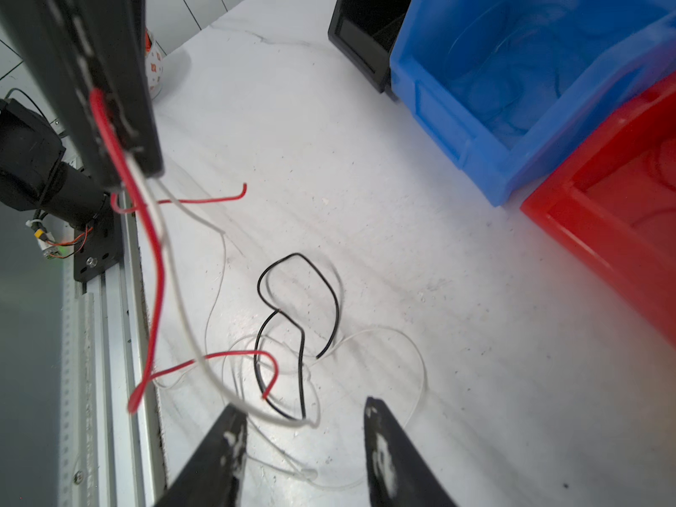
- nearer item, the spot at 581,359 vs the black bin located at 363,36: spot at 581,359
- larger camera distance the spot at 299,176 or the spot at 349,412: spot at 299,176
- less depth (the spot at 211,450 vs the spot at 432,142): spot at 211,450
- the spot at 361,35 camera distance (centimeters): 31
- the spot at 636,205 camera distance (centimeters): 23
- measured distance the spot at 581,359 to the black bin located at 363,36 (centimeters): 32
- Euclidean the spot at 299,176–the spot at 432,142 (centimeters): 14
